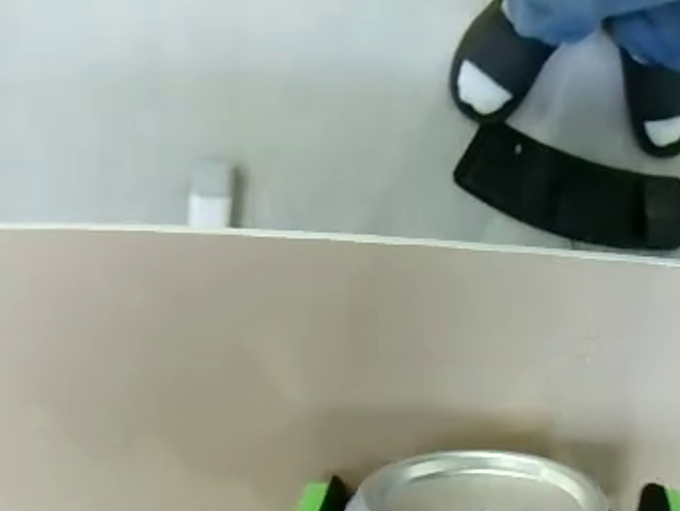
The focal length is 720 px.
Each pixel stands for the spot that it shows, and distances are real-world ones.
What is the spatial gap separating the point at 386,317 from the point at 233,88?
87.3 cm

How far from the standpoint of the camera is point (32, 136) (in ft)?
3.206

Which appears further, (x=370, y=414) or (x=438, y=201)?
(x=438, y=201)

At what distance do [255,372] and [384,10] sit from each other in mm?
888

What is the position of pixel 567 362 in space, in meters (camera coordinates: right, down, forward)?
(0.048, 0.023, 0.148)

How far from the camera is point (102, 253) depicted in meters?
0.146

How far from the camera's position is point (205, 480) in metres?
0.151

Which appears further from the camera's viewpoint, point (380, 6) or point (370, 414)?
point (380, 6)

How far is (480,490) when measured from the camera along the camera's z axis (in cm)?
12.5

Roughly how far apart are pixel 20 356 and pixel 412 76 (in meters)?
0.877

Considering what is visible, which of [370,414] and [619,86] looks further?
[619,86]

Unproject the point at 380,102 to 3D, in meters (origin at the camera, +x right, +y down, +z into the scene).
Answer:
(0.052, -0.209, 0.972)

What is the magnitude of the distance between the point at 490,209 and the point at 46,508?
889 millimetres

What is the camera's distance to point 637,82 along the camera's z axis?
0.949 m

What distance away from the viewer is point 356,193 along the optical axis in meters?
0.988

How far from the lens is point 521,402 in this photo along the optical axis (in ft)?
0.487

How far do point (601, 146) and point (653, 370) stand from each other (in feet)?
3.001

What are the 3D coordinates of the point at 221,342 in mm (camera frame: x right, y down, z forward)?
(-25, 18, 148)

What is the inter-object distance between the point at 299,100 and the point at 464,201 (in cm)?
26.6

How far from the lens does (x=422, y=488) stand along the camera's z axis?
0.414 feet

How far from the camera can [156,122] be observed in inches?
38.43
